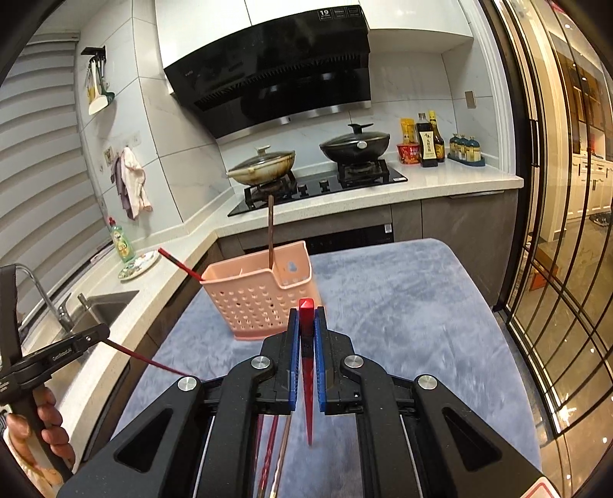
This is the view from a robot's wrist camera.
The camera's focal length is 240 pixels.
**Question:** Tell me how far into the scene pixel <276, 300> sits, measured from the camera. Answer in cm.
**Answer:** Around 37 centimetres.

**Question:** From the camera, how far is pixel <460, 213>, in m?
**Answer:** Somewhere near 0.78 metres.

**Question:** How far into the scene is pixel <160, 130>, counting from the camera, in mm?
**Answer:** The depth is 745 millimetres.

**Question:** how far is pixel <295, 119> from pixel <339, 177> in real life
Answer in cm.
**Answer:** Just about 43 centimetres.

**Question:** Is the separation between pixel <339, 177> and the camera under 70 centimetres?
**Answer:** no

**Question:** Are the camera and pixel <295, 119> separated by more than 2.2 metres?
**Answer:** no

